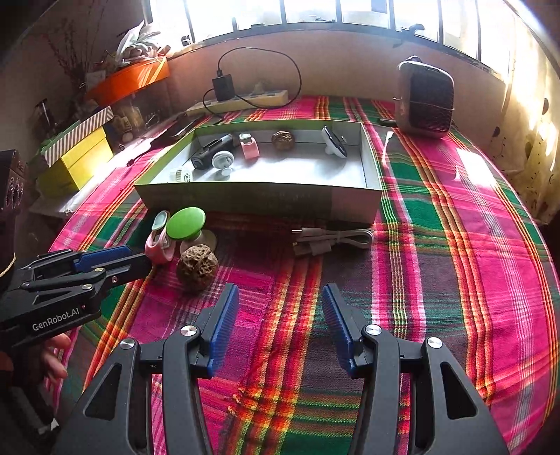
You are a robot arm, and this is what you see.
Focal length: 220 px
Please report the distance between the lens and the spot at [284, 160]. 0.246m
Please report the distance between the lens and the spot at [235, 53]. 0.429m
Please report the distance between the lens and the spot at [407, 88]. 0.231m
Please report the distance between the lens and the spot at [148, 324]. 0.129m
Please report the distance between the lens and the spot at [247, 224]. 0.184m
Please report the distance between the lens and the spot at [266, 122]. 0.260m
